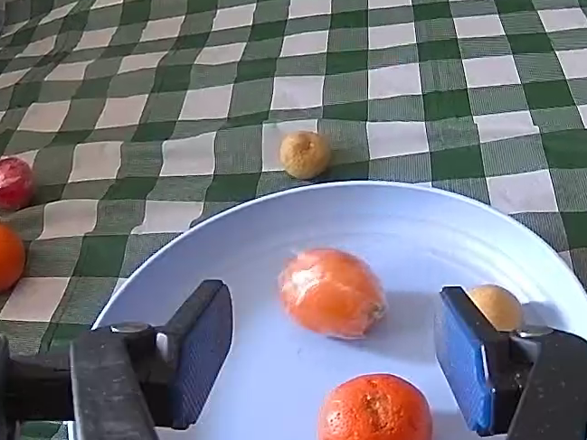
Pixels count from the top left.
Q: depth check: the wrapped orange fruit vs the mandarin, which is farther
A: the wrapped orange fruit
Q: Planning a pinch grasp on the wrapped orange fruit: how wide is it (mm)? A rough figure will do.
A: 44 millimeters
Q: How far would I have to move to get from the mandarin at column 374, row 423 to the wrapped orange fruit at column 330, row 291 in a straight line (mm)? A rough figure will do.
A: 67 millimeters
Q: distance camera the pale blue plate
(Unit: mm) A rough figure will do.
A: 252 millimeters
